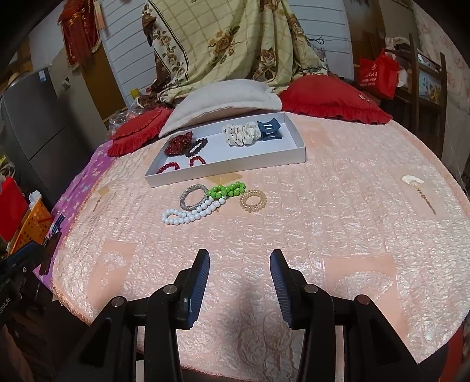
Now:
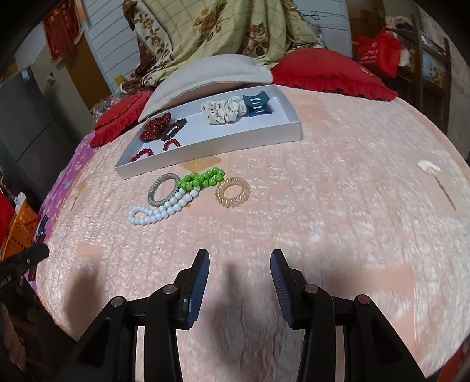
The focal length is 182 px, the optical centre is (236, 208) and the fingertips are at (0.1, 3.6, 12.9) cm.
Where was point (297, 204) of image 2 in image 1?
[302, 210]
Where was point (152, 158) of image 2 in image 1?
[180, 171]
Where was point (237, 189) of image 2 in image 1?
[256, 198]
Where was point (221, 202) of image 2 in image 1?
[245, 208]
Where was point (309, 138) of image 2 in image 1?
[312, 160]
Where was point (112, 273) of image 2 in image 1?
[146, 263]
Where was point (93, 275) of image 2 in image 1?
[124, 266]
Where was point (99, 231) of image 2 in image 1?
[129, 229]
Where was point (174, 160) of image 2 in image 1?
[200, 174]
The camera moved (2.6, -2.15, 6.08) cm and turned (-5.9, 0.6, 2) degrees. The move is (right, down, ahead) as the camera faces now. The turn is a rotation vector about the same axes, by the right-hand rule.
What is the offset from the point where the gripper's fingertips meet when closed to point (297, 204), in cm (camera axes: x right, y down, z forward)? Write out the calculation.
Match in image 1: (302, 210)
Lens distortion: small
Without the rotation = (302, 210) rotated by (5.9, -0.6, -2) degrees = (300, 189)
Shift in y = 189 - 204 = -15 px
Pixels from centre = 189 - 208 = -19 px
Depth = (focal length · move down - pixels from centre · move ahead) / shift = (182 · (-2.15) - (-19) · 6.08) / (-15) = (-391.3 - (-115.52)) / (-15) = -275.78 / (-15) = 18.4 cm
Right of the camera ≈ 6.4 cm
Down from the camera ≈ -0.5 cm
Offset = (right, down, depth) - fingertips = (6.4, -0.5, 18.4) - (0.1, 3.6, 12.9) = (6.3, -4.1, 5.5) cm
Is that point where the fingertips would close? no
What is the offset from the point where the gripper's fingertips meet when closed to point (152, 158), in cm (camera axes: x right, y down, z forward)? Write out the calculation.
Match in image 1: (180, 171)
Lens distortion: too large to triangulate
Estimated depth ≈ 26.6 cm
Right of the camera ≈ -13.8 cm
Down from the camera ≈ -8.2 cm
Offset = (right, down, depth) - fingertips = (-13.8, -8.2, 26.6) - (0.1, 3.6, 12.9) = (-13.9, -11.8, 13.7) cm
Is that point where the fingertips would close? no
